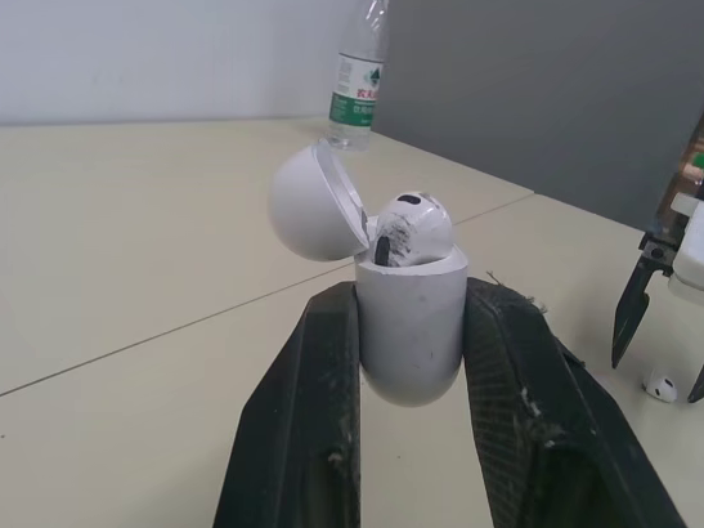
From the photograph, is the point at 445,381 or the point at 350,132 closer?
the point at 445,381

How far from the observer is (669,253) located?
0.882ft

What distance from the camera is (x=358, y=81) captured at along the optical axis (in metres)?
0.67

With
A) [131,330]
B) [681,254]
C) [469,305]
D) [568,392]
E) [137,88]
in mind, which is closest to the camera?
[568,392]

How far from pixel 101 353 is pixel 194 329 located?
0.160ft

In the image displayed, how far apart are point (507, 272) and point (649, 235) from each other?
15.3 centimetres

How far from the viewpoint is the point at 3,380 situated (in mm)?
233

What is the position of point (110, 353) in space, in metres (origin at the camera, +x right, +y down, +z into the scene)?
(-0.122, 0.045, 0.262)

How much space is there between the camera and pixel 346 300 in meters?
0.08

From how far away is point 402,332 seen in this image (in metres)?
0.08

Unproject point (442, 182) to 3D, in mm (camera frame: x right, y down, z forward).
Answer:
(118, -107, 664)

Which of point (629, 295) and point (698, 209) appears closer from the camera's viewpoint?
point (698, 209)

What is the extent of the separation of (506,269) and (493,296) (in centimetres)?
36.6

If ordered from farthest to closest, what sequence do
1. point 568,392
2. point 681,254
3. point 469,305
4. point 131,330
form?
1. point 131,330
2. point 681,254
3. point 469,305
4. point 568,392

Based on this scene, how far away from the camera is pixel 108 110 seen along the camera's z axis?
0.61 m

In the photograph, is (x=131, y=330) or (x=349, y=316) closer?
(x=349, y=316)

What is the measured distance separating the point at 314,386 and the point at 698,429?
0.30 metres

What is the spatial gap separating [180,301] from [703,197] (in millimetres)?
293

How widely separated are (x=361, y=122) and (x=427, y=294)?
0.66 metres

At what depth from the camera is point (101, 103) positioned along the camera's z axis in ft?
1.98

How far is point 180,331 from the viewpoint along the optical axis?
0.28m

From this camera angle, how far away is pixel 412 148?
80.0 cm

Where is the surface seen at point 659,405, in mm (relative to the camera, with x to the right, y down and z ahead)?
(180, 82, 290)
